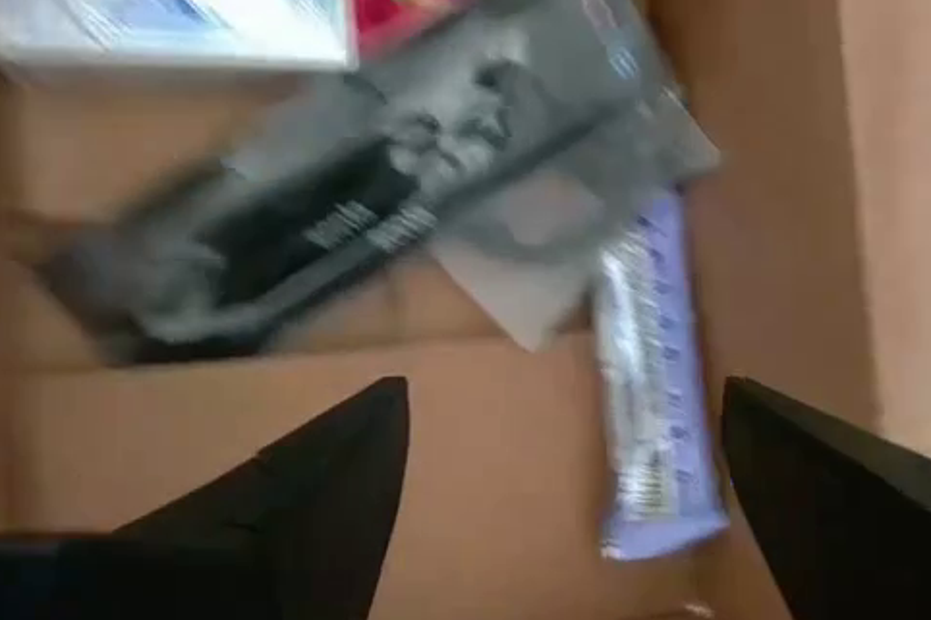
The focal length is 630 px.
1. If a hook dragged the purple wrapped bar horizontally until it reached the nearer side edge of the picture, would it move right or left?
right
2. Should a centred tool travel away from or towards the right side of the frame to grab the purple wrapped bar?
towards
